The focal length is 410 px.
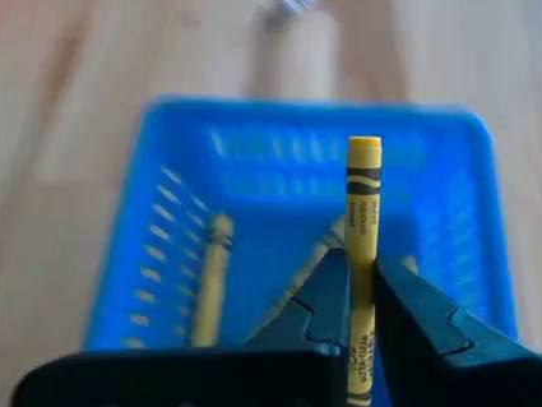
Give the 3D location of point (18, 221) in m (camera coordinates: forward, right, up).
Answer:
(0.199, -0.110, -0.008)

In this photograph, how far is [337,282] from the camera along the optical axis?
3.31 inches

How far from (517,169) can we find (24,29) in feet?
0.885

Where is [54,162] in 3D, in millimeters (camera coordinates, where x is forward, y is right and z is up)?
(209, -100, 19)

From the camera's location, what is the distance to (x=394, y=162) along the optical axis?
0.152m

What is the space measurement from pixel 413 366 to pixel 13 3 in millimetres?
287

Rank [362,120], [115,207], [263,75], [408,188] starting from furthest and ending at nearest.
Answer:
1. [263,75]
2. [115,207]
3. [408,188]
4. [362,120]

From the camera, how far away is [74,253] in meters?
0.190

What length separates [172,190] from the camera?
0.504 ft

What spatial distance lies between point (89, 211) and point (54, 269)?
0.028 m

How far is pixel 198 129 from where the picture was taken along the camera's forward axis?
15.1cm

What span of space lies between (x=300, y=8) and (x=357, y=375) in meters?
0.205

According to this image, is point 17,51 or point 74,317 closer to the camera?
point 74,317

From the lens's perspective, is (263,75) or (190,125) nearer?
(190,125)

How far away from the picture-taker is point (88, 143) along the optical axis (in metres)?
0.212

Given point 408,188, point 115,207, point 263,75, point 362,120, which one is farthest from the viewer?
point 263,75

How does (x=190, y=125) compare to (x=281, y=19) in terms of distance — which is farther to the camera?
(x=281, y=19)

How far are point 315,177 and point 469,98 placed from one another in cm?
10.2

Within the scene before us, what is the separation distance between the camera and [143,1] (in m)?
0.247

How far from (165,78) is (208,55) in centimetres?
2.6

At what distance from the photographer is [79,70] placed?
23.0cm

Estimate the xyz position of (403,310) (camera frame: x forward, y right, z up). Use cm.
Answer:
(7.4, 2.4, -2.0)

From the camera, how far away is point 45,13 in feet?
0.816
